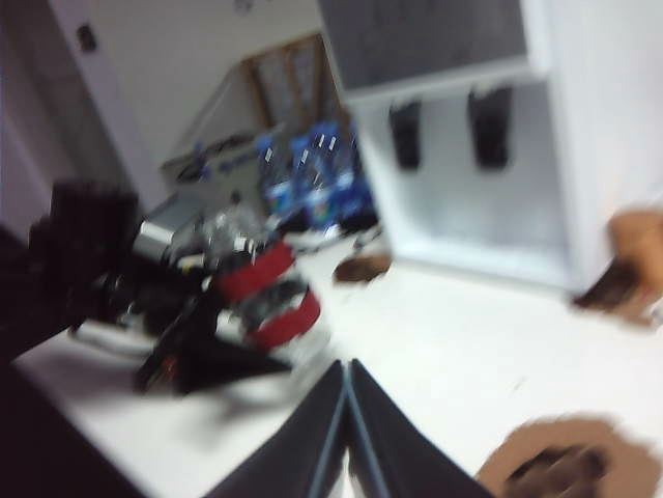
Query: Please determine how far apart the point at (570, 432) and the point at (111, 99) are. Measure in feet. Just the number.
Result: 7.6
Query: Checking: how far is the point at (220, 118) from my camera right now? Measure in feet. Just the number.
Result: 7.8
Query: quick check: the point at (570, 432) or the point at (221, 82) closer to cam?
Result: point at (570, 432)
Query: From the camera's point of view, is the point at (125, 400) or the point at (111, 99) farther away?
Result: point at (111, 99)
Query: Which is the more distant of the point at (632, 128) and the point at (78, 138)?
Result: point at (78, 138)
Query: Roughly how far is the point at (220, 118) from the point at (78, 138) in the actual scene? Measure in feet. Just the number.
Result: 6.9
